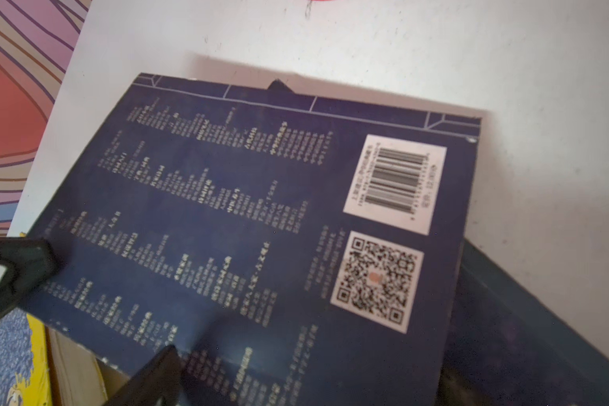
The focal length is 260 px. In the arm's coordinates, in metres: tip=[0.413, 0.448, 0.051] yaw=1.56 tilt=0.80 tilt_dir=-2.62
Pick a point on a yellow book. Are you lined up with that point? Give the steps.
Yellow book: pixel (10, 348)
Where the gripper would land if it went straight down: (300, 359)
Gap right in the picture ≈ -0.276 m
Gap up in the picture ≈ -0.035 m (measured in the arm's xy plane; from this camera angle, the point appears above the landing spot)
Picture right, in the arm's axes = (cos(yaw), sin(yaw)) = (cos(1.56), sin(1.56)) = (0.011, 1.000)
Picture up, in the arm's axes = (-sin(yaw), cos(yaw)) = (-1.000, 0.011)
Move = gap right · picture right + gap up · picture up = -0.276 · (0.011, 1.000) + (-0.035) · (-1.000, 0.011) = (0.032, -0.276) m
New position = tip + move = (0.413, 0.448) + (0.032, -0.276) = (0.445, 0.172) m
Length of the move = √(0.032² + (-0.276)²) = 0.278 m
Lined up (within 0.02 m)? 0.278 ≥ 0.02, so no
